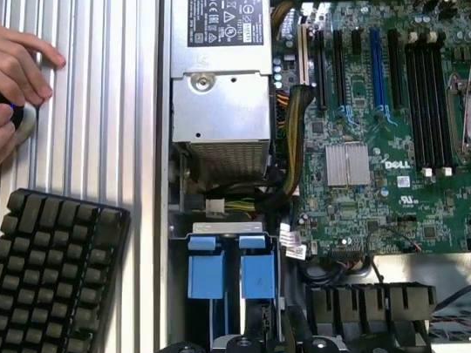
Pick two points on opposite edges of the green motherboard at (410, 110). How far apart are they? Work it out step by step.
Real span ≈ 26.3 cm
Endpoints: (409, 2), (413, 239)
Span in the image = sqrt((413 - 409)^2 + (239 - 2)^2) = 237 px
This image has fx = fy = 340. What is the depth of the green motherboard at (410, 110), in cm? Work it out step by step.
Distance = focal length * real span / span in the image = 340 * 26.3 / 237 = 37.7 cm
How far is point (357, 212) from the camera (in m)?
0.351
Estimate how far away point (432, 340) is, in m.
0.267
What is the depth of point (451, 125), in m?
0.361
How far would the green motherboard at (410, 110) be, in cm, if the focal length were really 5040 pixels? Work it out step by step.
Distance = focal length * real span / span in the image = 5040 * 26.3 / 237 = 559.3 cm
